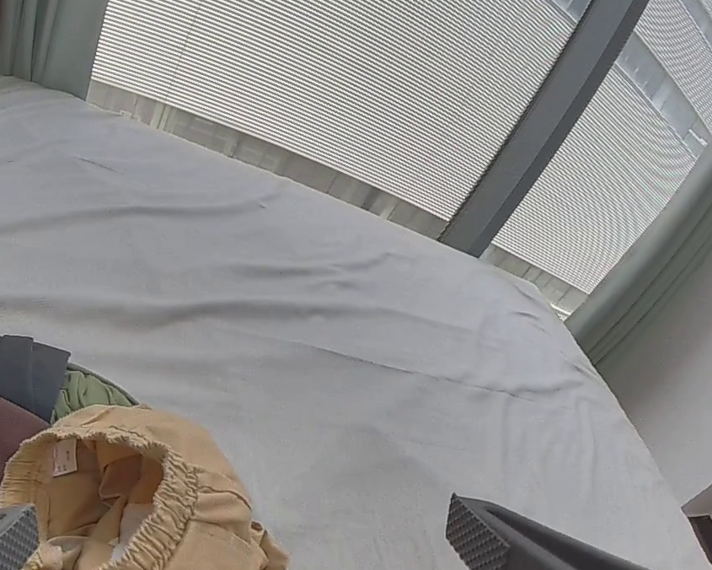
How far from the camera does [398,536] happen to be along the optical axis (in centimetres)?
48.5

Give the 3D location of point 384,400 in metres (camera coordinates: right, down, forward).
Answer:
(0.047, 0.173, 0.665)

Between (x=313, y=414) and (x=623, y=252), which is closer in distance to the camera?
(x=313, y=414)

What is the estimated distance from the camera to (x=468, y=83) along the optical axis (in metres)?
1.368

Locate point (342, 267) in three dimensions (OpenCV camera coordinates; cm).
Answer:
(-2.8, -3.7, 93.8)

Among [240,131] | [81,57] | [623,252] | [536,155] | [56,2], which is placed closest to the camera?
[56,2]

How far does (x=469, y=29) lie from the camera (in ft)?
4.126

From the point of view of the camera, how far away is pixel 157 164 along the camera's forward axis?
84.7 cm

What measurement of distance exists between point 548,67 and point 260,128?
100.7 centimetres

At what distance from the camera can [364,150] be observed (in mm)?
1402

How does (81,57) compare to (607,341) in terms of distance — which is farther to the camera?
(607,341)

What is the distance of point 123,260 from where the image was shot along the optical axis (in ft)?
1.831

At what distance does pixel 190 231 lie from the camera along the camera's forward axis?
71.5 cm

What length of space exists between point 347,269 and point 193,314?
17.17 inches

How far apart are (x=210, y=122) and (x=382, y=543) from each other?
1147 millimetres

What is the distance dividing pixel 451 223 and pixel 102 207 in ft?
4.299

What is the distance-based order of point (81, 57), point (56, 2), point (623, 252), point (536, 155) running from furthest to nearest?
point (623, 252), point (536, 155), point (81, 57), point (56, 2)

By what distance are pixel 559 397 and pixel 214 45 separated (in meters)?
1.280

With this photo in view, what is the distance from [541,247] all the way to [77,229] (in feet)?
5.374

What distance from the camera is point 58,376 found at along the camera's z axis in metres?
0.333

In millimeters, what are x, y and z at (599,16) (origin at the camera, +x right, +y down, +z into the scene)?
(854, -863, 1283)

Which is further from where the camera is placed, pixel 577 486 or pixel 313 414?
pixel 577 486

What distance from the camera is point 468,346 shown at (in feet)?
3.211
